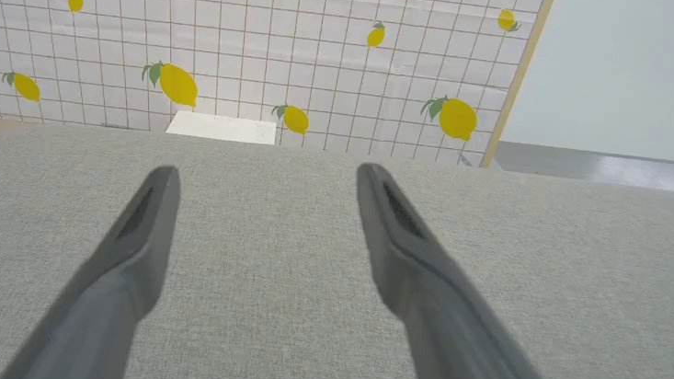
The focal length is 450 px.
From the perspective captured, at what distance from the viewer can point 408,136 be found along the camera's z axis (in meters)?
0.99

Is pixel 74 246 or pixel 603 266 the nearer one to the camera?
pixel 74 246

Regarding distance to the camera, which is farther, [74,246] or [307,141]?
[307,141]

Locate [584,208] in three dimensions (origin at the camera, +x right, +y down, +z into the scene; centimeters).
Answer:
(21.0, 1.4, 43.6)

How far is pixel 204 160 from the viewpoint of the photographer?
15.53 inches

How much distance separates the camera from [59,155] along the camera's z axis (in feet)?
1.20

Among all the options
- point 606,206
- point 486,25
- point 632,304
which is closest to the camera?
point 632,304

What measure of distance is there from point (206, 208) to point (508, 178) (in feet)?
0.94

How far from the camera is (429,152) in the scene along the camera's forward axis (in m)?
1.00

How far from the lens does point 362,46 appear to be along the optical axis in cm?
87.1

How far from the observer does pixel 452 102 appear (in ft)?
3.12

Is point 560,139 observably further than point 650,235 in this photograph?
Yes

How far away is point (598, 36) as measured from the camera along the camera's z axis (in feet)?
3.56

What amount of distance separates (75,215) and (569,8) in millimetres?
1090

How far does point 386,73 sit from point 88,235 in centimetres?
72.2

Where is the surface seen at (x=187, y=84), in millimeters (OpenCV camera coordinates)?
(-306, -218, 883)

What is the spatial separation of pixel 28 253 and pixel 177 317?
0.365 ft

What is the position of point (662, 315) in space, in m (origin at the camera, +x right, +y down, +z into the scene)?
(0.205, 0.080, 0.332)

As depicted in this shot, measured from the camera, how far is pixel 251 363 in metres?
0.24

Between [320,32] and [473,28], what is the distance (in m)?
0.28

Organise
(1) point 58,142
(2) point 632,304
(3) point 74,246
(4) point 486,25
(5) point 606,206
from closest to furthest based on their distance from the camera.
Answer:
(3) point 74,246
(2) point 632,304
(1) point 58,142
(5) point 606,206
(4) point 486,25

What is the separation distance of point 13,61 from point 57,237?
78.6cm

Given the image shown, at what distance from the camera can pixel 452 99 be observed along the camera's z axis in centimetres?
94.7
